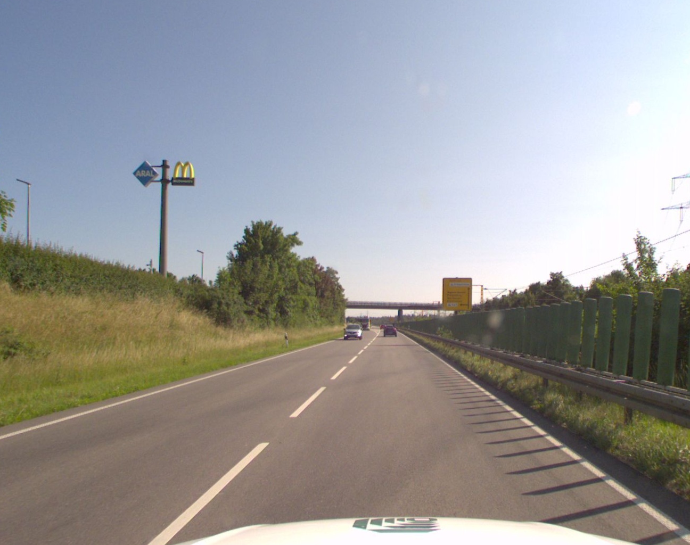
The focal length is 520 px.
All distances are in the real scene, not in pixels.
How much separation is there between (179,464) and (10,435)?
3.45 m

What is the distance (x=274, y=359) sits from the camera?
23002 millimetres

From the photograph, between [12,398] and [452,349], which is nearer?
[12,398]

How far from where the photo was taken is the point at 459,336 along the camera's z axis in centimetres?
2502

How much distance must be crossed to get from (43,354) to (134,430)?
877 centimetres

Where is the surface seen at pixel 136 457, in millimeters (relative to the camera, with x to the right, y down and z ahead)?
(-2389, 2133, 6046)

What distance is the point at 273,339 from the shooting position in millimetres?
34948

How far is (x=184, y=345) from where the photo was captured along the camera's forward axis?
2364 centimetres

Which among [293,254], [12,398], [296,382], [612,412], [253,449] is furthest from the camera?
[293,254]

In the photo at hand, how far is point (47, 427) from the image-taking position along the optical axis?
314 inches

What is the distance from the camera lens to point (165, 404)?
1025 cm

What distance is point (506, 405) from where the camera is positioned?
9212 mm

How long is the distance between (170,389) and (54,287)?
12791 mm

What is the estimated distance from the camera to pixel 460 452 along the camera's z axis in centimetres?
586

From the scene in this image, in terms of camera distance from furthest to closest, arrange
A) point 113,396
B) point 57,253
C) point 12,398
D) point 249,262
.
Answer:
point 249,262 → point 57,253 → point 113,396 → point 12,398

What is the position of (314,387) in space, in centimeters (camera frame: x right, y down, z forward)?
(-67, 277, 1246)

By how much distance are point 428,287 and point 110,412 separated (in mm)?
32252

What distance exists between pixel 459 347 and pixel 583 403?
16204 millimetres

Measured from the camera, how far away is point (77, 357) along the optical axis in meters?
16.2

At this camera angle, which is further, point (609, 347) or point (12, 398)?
point (12, 398)

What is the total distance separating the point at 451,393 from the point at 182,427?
18.9 feet

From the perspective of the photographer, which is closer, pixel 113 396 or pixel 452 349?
pixel 113 396

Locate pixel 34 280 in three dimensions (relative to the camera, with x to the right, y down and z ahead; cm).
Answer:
(-1213, 40, 2161)
